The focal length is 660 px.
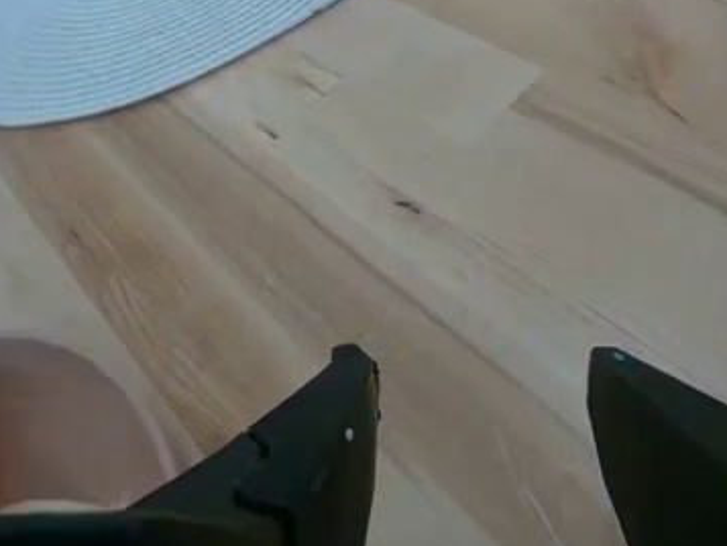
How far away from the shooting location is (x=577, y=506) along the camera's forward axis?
0.517 feet

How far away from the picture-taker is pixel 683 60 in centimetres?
21.1

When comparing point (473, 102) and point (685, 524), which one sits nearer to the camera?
point (685, 524)

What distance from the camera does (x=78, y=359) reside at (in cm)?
24.4

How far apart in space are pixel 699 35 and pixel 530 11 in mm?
64

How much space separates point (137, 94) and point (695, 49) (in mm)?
237

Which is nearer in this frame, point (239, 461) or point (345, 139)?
point (239, 461)

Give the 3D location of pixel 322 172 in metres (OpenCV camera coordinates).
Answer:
(-0.014, -0.037, 0.246)

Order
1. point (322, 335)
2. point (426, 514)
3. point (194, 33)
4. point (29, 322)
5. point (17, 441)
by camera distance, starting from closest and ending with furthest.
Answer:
point (426, 514)
point (322, 335)
point (17, 441)
point (29, 322)
point (194, 33)

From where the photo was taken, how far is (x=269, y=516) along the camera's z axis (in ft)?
0.192

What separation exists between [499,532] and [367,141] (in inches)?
5.69

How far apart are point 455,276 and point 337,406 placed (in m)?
0.126

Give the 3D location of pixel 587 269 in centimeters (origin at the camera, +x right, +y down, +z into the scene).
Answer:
(6.6, -0.1, 18.8)

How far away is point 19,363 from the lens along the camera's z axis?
0.830 feet

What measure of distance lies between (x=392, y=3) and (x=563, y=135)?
4.38 inches

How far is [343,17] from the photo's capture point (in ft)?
0.943

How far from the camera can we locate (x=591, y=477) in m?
0.160

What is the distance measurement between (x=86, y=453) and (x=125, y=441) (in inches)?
0.56

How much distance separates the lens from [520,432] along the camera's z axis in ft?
0.564

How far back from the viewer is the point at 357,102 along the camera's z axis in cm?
25.8

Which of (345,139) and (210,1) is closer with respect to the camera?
(345,139)

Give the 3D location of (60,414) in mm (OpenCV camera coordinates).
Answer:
(-102, 48, 234)

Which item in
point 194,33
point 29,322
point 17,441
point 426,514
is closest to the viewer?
point 426,514
